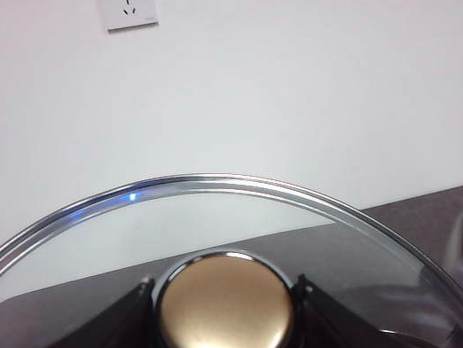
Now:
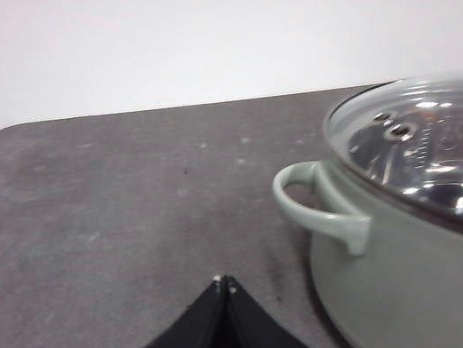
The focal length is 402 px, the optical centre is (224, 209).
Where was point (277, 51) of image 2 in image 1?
[227, 217]
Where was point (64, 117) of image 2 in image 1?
[48, 288]
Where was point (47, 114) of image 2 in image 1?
[33, 288]
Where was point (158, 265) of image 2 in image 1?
out of view
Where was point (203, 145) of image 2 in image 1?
hidden
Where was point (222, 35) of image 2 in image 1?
[181, 212]
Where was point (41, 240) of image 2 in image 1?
out of view
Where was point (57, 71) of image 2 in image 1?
[41, 255]
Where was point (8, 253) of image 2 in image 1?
out of view
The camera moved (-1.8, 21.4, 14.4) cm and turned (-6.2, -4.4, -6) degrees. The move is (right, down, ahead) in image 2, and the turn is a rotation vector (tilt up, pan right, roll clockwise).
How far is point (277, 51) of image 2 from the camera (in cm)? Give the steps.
Same point in image 1: (227, 217)
Lens distortion: small
Without the rotation = (227, 217) rotated by (6.2, 4.4, 6) degrees = (259, 175)
Disparity in y = 175 - 51 = 124 px
Pixels from centre = 175 - 209 = -34 px
Depth = (focal length * move down - pixels from centre * move ahead) / disparity = (402 * 21.4 - (-34) * 14.4) / 124 = (8602.8 - (-489.6)) / 124 = 9092.4 / 124 = 73.3 cm
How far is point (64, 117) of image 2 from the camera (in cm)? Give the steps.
Same point in image 1: (48, 288)
Lens distortion: small
Without the rotation = (48, 288) rotated by (6.2, 4.4, 6) degrees = (81, 226)
Disparity in y = 226 - 117 = 109 px
Pixels from centre = 226 - 209 = 17 px
Depth = (focal length * move down - pixels from centre * move ahead) / disparity = (402 * 21.4 - 17 * 14.4) / 109 = (8602.8 - 244.8) / 109 = 8358 / 109 = 76.7 cm
